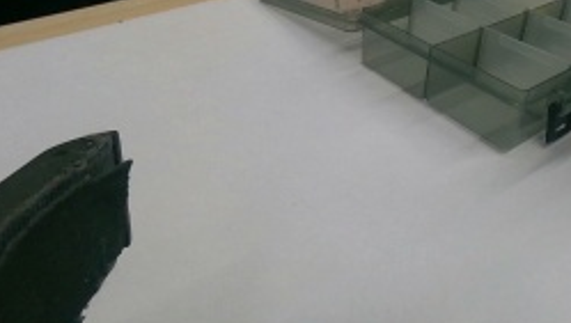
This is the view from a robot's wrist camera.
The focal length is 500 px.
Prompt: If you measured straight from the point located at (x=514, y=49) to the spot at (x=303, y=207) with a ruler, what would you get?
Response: Around 16.2 cm.

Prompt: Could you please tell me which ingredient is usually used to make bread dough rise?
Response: Yeast

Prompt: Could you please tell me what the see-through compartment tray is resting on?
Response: It is resting on a white surface.

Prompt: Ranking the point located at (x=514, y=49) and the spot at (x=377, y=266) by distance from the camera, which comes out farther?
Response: Looks like the point located at (x=514, y=49).

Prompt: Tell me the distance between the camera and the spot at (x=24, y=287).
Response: I'd estimate 6.6 cm.

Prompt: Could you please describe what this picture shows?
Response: A dark gripper finger reaches in from the left over a plain white surface, with a translucent grey divided container at the upper right and a strip of light wood along the upper left.

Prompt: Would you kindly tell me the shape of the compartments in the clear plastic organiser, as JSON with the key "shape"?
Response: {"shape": "rectangular"}

